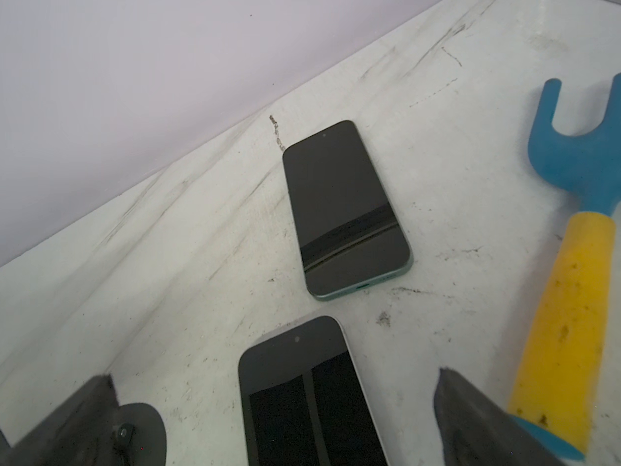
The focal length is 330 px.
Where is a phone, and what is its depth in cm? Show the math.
Position in the image: (313, 444)
Endpoints: (247, 448), (367, 407)
Size in pixels = √((367 - 247)² + (448 - 407)²) = 127 px
True size ≈ 6.9 cm
Depth = focal length · true size / size in pixels = 330 · 6.9 / 127 = 17.9 cm
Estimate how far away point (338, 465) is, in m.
0.161
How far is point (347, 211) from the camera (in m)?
0.246
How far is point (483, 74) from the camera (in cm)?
27.3
